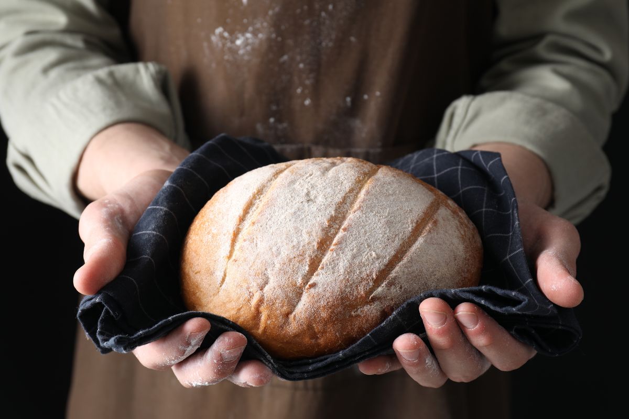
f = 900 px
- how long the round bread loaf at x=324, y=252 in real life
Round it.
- 19cm
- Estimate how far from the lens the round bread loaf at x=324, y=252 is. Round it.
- 57cm
